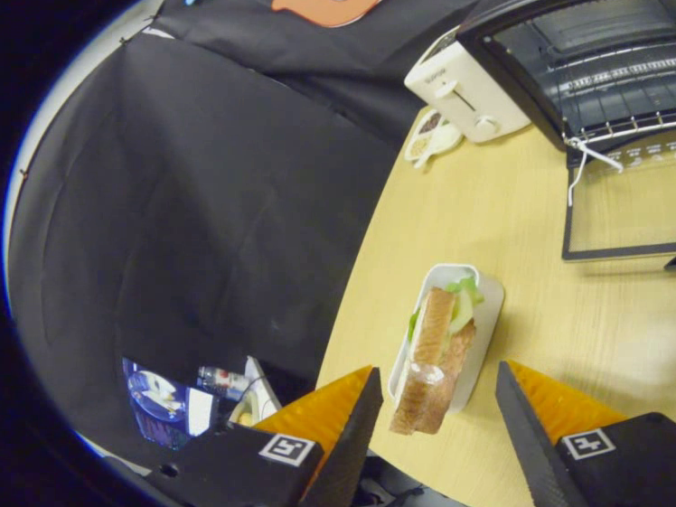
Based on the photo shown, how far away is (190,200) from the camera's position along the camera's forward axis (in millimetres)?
815

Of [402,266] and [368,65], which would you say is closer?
[402,266]

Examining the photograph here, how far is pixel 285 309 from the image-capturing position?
97.4 centimetres

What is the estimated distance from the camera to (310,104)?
784mm

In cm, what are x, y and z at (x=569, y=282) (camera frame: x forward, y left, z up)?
(18.4, -18.4, -2.7)

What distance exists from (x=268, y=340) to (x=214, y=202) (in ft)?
1.779

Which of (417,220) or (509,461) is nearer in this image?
(509,461)

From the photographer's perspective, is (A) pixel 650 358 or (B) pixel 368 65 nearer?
(A) pixel 650 358

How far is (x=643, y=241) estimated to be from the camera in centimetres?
13.3

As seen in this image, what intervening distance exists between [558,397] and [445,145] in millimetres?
449

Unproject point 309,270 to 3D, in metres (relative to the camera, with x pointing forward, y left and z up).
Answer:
(0.953, 0.094, -0.062)

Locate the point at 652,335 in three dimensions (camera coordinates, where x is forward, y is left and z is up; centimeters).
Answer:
(10.6, -20.2, -6.7)

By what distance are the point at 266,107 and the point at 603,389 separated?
970mm

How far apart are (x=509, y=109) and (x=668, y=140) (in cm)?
20.0

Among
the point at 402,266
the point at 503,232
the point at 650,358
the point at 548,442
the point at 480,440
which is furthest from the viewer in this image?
the point at 402,266

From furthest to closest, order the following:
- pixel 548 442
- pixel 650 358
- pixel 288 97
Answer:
pixel 288 97
pixel 650 358
pixel 548 442

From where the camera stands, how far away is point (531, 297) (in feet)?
0.691

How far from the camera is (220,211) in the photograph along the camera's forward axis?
84.5 centimetres

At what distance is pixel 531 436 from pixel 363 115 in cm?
89.2

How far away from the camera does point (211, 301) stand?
2.998 feet

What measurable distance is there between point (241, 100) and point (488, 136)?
73.2 centimetres

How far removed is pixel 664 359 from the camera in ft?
0.294

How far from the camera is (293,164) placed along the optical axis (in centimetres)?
84.0
